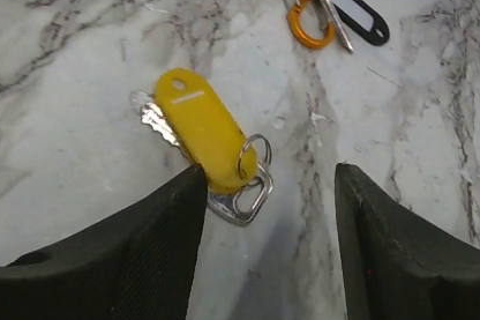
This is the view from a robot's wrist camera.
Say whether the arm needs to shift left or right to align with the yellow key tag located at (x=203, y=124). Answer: I'd say left.
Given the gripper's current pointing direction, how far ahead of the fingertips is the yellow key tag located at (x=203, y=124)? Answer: 1.8cm or so.
